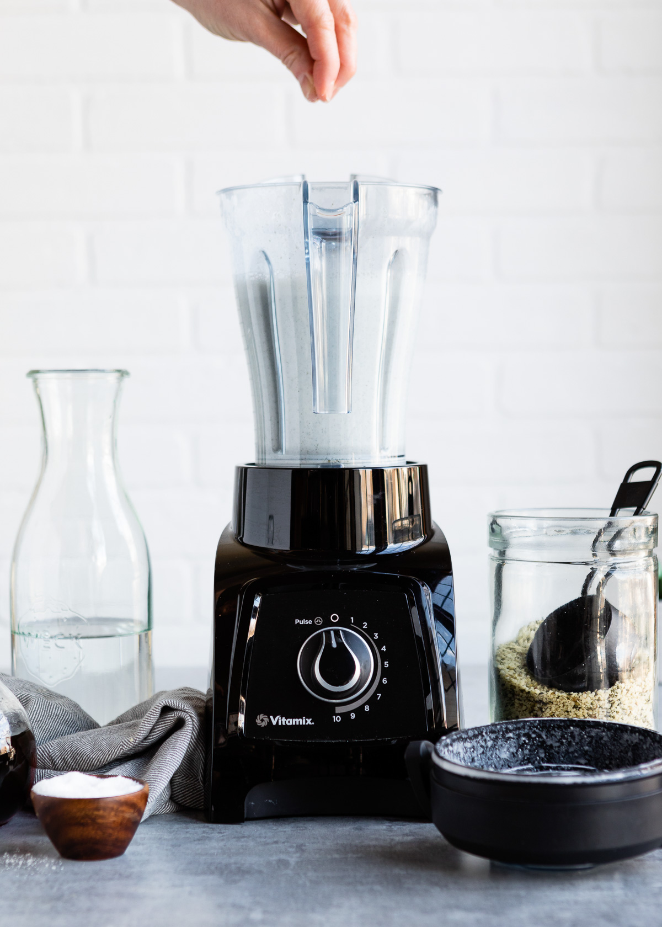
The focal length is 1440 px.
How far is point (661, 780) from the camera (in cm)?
74.5
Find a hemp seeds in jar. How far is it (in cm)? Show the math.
Location: (574, 614)
Edges: (566, 509), (581, 717)
Size in pixels = sqrt((581 - 566)^2 + (717 - 509)^2) = 209 px
Physical size: about 12.8 cm
Depth = focal length * physical size / size in pixels = 1440 * 12.8 / 209 = 88.2 cm
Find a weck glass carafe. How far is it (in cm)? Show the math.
Location: (81, 556)
Edges: (72, 370), (100, 723)
Size in pixels = sqrt((100 - 72)^2 + (723 - 370)^2) = 354 px
Physical size: about 24.3 cm
Depth = focal length * physical size / size in pixels = 1440 * 24.3 / 354 = 98.8 cm
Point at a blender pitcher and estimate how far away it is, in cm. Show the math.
Location: (328, 313)
Edges: (328, 182), (328, 463)
Size in pixels = 463 - 182 = 281 px
Physical size: about 18.9 cm
Depth = focal length * physical size / size in pixels = 1440 * 18.9 / 281 = 96.9 cm
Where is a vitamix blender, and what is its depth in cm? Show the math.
Location: (326, 515)
Edges: (322, 812), (336, 186)
Size in pixels = sqrt((336 - 322)^2 + (812 - 186)^2) = 626 px
Physical size: about 38.5 cm
Depth = focal length * physical size / size in pixels = 1440 * 38.5 / 626 = 88.6 cm
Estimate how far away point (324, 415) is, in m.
0.960
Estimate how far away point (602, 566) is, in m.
0.887
